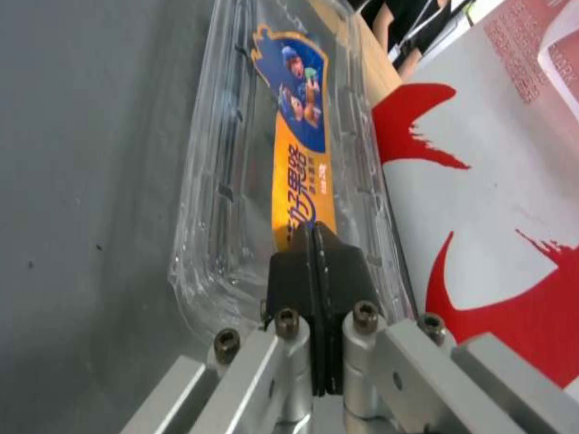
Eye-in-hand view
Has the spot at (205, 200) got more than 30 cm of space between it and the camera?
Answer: no
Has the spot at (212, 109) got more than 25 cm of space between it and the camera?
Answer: no
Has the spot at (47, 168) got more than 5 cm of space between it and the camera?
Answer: yes
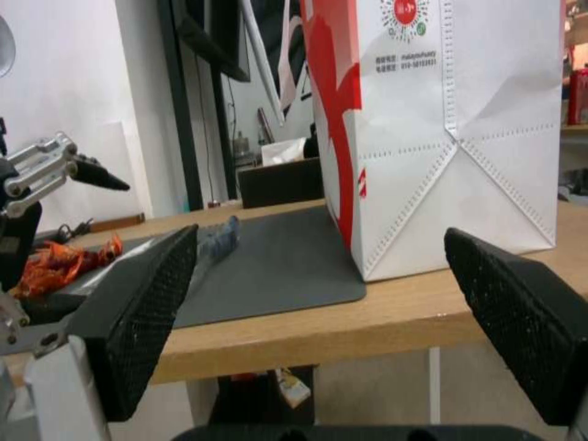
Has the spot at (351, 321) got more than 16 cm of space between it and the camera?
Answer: yes
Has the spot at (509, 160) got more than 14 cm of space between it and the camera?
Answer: yes
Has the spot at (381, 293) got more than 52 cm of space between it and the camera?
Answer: no
